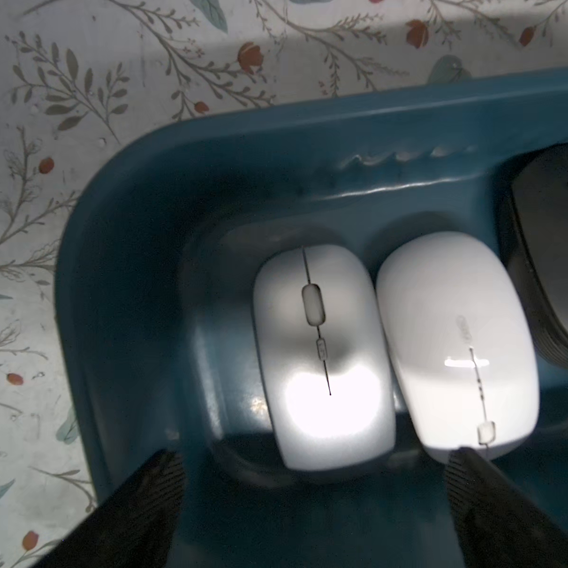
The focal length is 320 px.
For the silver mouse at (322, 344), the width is 2.2 inches.
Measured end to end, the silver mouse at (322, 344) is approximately 3.8 inches.
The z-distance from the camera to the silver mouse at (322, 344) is 5.3 inches.
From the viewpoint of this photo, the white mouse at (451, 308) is 5.1 inches away.
